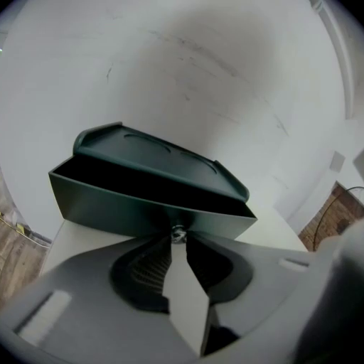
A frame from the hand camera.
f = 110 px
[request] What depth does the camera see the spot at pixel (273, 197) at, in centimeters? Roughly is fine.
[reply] ~48 centimeters.
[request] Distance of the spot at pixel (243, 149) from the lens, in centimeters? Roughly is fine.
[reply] ~28 centimeters.
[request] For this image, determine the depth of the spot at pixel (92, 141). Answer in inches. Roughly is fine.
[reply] ~4 inches.
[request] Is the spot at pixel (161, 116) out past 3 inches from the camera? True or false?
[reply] True.
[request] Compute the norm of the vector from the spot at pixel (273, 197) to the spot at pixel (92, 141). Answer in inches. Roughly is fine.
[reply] ~28 inches.
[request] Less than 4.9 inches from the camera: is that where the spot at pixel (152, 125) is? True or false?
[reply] False.
